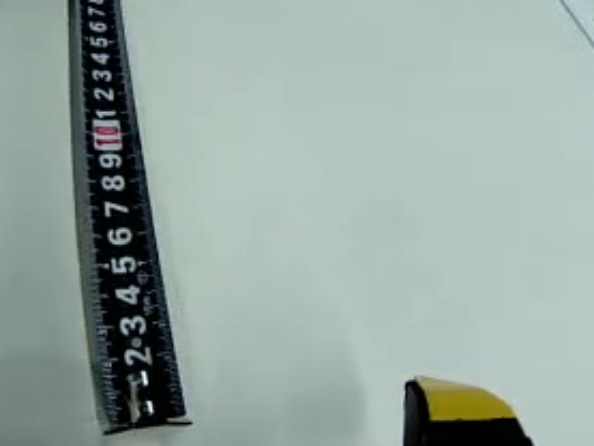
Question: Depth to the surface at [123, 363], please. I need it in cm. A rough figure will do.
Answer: 12 cm or so.

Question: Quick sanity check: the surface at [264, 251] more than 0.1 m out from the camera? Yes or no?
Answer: yes

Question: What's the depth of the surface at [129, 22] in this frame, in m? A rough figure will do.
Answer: About 0.19 m.

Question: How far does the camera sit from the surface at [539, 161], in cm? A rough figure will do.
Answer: About 23 cm.

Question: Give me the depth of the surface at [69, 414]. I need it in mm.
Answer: Depth: 126 mm.

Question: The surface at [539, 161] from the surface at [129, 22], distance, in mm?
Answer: approx 232 mm

